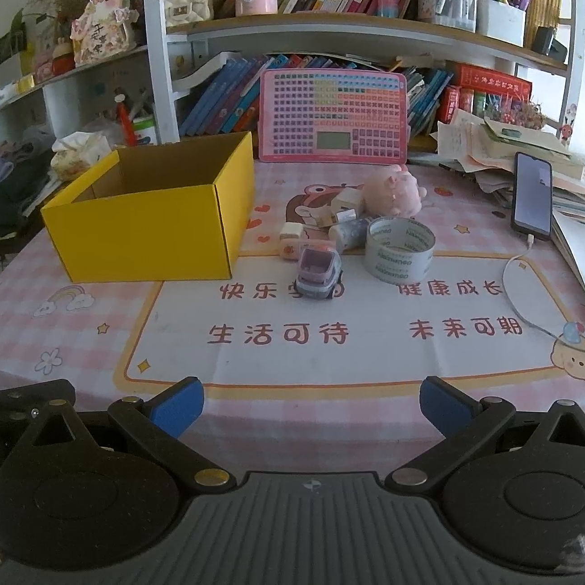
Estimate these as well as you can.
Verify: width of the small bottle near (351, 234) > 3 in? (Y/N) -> N.
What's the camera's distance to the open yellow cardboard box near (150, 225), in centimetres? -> Maybe 33.0 cm.
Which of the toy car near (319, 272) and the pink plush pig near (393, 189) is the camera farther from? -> It's the pink plush pig.
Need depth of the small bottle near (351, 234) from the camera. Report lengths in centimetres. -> Roughly 40.6 cm.
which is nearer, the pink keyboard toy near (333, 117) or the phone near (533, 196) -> The phone is closest.
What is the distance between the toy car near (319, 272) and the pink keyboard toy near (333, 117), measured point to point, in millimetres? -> Close to 467 mm.
